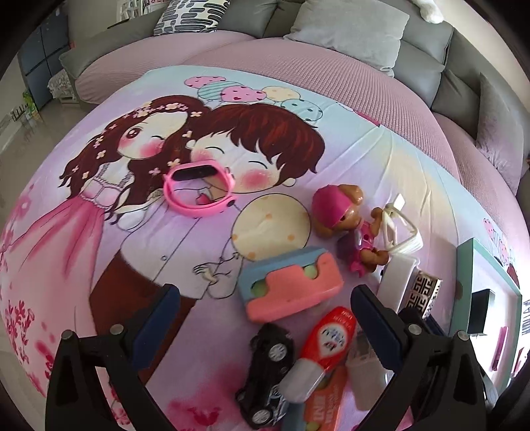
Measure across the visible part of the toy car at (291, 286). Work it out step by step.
Actual span ≈ 4.0 cm
Edges: (280, 255), (300, 311)
Span in the image = √((300 - 280)² + (311 - 255)²) = 59 px
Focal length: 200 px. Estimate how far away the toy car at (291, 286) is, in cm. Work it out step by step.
Depth = focal length × actual span / span in the image = 200 × 4.0 / 59 = 13.6 cm
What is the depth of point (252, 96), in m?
0.24
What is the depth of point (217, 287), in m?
0.14
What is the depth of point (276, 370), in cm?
9.4
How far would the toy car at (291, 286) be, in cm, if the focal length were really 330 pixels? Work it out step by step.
Depth = focal length × actual span / span in the image = 330 × 4.0 / 59 = 22.4 cm
